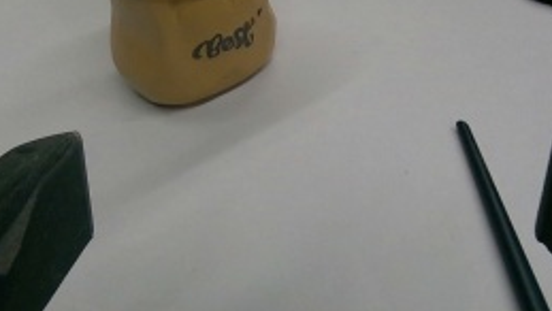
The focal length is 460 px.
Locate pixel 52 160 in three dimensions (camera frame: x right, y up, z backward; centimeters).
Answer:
(-3.7, -0.1, -7.6)

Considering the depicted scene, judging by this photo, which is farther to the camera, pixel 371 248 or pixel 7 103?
pixel 7 103

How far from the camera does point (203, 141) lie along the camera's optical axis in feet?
0.70

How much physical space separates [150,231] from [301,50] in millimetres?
133

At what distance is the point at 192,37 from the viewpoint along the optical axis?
19.8 centimetres

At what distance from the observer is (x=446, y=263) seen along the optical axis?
0.566 feet

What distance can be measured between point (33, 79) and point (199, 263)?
0.486 ft

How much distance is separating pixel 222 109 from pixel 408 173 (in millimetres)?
92

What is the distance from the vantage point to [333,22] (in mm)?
276

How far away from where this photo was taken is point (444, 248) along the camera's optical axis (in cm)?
17.6

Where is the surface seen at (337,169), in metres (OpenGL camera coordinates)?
(0.027, -0.006, -0.202)

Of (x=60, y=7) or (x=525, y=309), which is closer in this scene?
(x=525, y=309)

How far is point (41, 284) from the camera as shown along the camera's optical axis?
0.07m

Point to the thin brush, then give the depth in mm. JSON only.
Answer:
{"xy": [512, 254], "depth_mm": 171}

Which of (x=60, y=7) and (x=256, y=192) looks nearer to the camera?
(x=256, y=192)

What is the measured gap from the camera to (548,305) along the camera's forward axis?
6.38 inches

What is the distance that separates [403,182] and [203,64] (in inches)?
4.05

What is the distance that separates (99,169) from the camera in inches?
7.97
